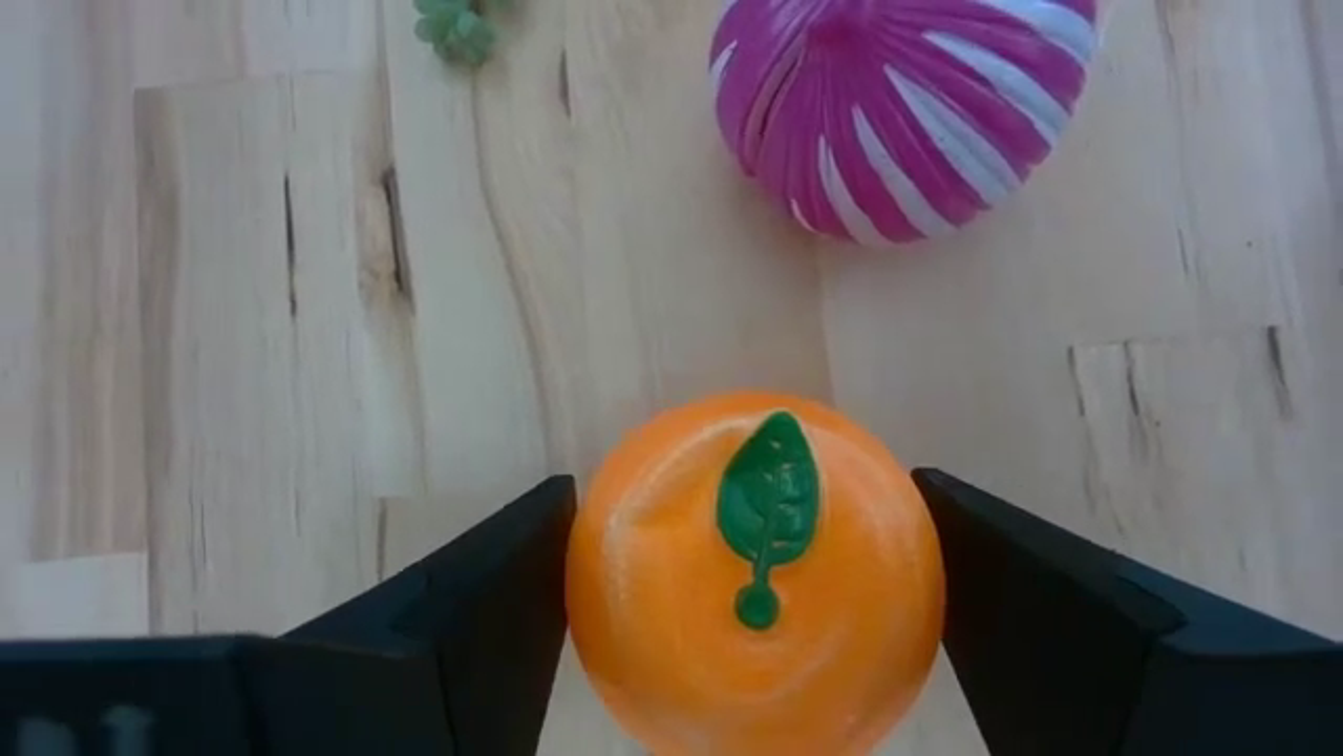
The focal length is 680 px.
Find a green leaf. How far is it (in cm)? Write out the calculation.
Location: (758, 557)
Endpoints: (769, 414), (769, 628)
Size in the image = 628 - 414 = 214 px
Physical size ≈ 2.4 cm
Depth = focal length · physical size / size in the image = 680 · 2.4 / 214 = 7.6 cm
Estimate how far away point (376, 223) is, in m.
0.132
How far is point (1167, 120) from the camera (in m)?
0.127
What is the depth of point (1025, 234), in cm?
12.7
